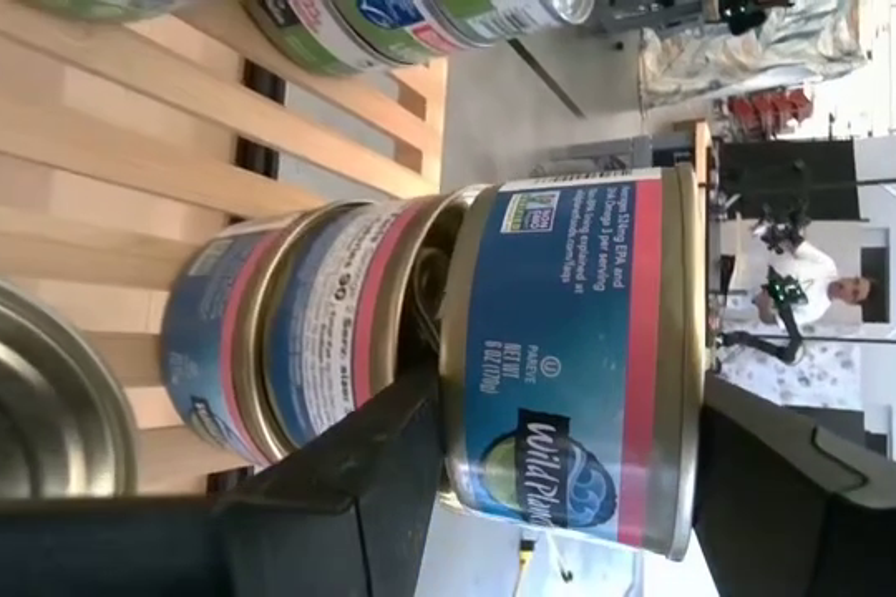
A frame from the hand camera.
What is the blue tin near [568, 359]'s position relative to the fingertips, in the tool frame? -> right 0.2 cm, up 1.4 cm, back 1.5 cm
